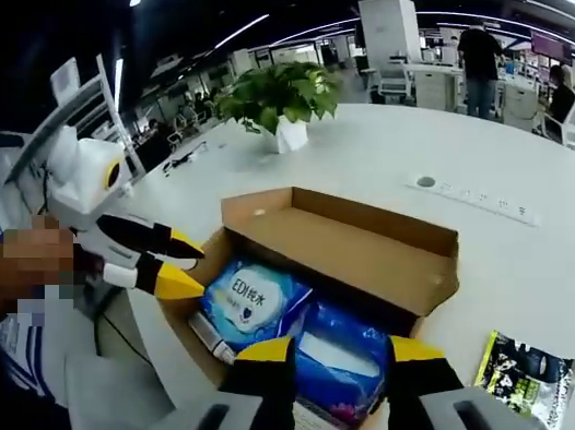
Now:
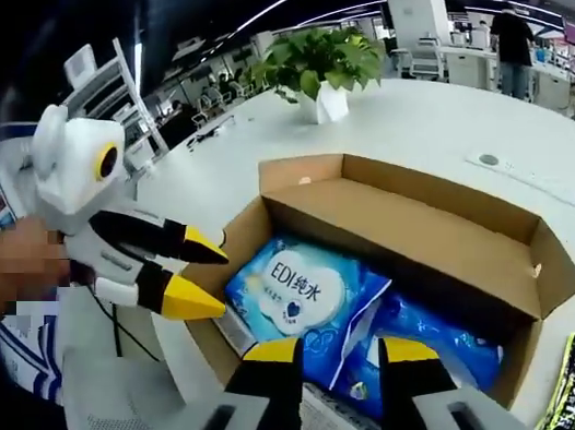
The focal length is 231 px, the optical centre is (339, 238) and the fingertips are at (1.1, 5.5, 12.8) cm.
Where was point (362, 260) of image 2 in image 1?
[294, 275]
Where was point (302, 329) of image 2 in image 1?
[253, 327]
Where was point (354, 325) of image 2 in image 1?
[289, 323]
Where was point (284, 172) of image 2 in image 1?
[242, 206]
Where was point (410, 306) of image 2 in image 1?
[327, 308]
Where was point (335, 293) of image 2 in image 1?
[275, 299]
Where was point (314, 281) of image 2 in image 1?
[261, 291]
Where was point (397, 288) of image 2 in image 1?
[319, 295]
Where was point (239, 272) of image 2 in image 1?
[209, 287]
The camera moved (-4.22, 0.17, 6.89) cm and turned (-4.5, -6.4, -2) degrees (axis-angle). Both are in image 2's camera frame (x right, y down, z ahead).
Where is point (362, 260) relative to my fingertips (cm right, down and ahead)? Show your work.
Match in image 1: (294, 275)
Lens distortion: small
Without the rotation = (294, 275) rotated by (4.5, 6.4, 2) degrees = (320, 255)
Shift in x = 320 − 362 = -42 px
Pixels from centre = 320 − 339 = -19 px
Depth = (focal length × move right − pixels from centre × move ahead) ÷ shift = (231 × (-4.22) − (-19) × 6.89) ÷ (-42) = (-974.82 − (-130.91)) ÷ (-42) = -843.91 ÷ (-42) = 20.1 cm
Right of the camera = (x − centre x) × depth ÷ focal length = (362 − 339) × 20.1 ÷ 231 = 2.0 cm
Down from the camera = (y − centre y) × depth ÷ focal length = (260 − 238) × 20.1 ÷ 231 = 1.9 cm
From the fingertips = (right, down, depth) − fingertips = (2.0, 1.9, 20.1) − (1.1, 5.5, 12.8) = (0.9, -3.6, 7.3) cm
Would the fingertips close on that exact spot? no
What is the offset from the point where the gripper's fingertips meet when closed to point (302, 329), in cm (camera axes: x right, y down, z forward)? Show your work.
Match in image 1: (253, 327)
Lens distortion: too large to triangulate
Depth ≈ 18.5 cm
Right of the camera ≈ -3.2 cm
Down from the camera ≈ 7.8 cm
From the fingertips = (right, down, depth) − fingertips = (-3.2, 7.8, 18.5) − (1.1, 5.5, 12.8) = (-4.3, 2.3, 5.7) cm
Would the fingertips close on that exact spot? no
